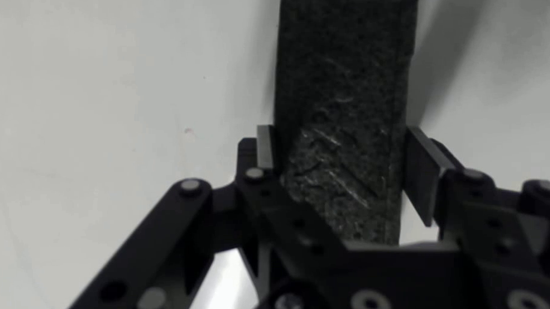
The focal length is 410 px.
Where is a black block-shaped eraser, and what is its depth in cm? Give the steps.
Position in the image: (342, 57)
Opposite edges: (274, 104), (405, 114)
Size in pixels = sqrt((405 - 274)^2 + (114 - 104)^2) = 131 px
Actual size ≈ 4.9 cm
Distance = focal length * actual size / size in pixels = 410 * 4.9 / 131 = 15.3 cm
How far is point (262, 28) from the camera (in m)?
0.175
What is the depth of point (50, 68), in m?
0.186
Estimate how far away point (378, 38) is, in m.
0.149
